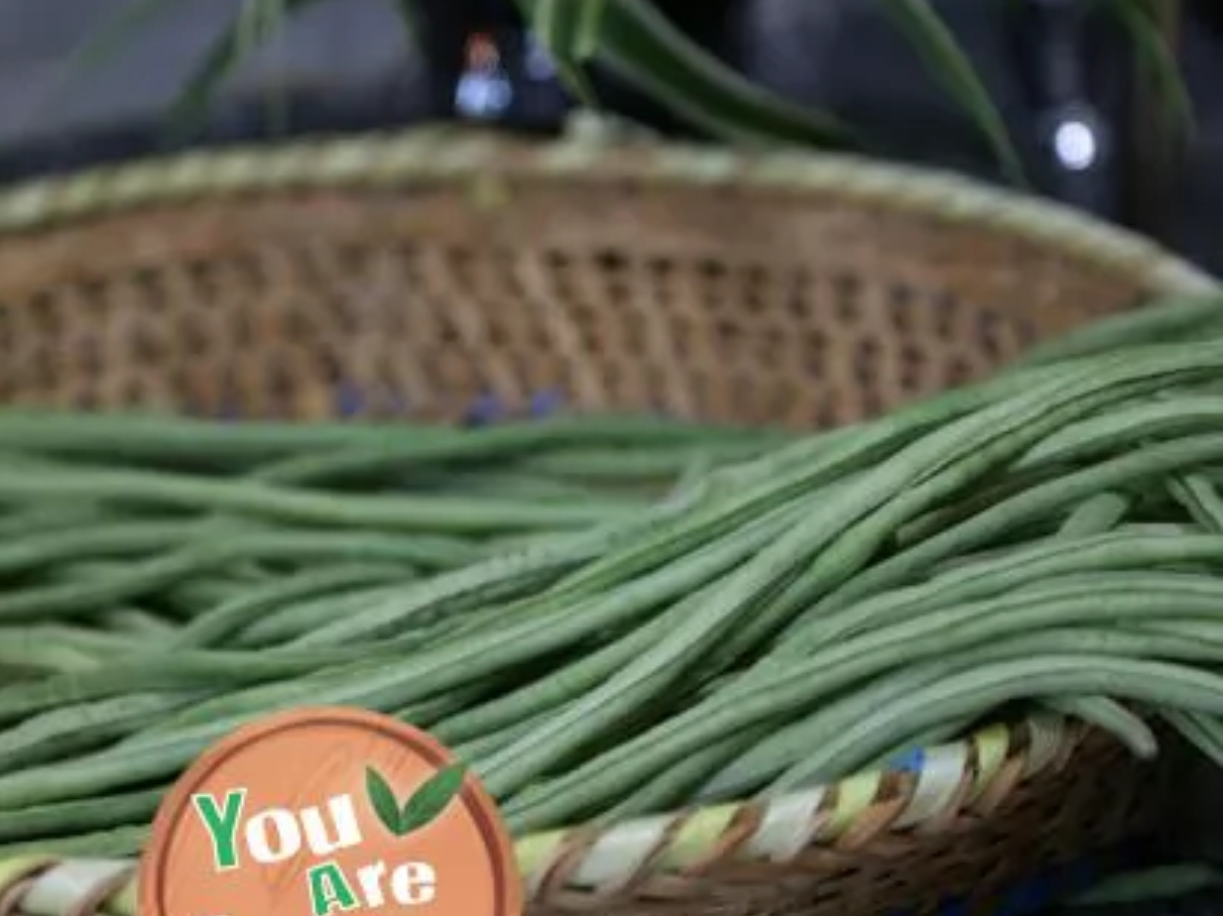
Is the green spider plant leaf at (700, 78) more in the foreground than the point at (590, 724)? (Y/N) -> N
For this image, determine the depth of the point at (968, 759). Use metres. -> about 0.770 metres
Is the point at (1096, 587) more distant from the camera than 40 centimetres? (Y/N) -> Y
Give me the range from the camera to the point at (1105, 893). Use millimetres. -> about 863 millimetres
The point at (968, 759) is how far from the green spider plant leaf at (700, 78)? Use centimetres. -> about 36.1 centimetres
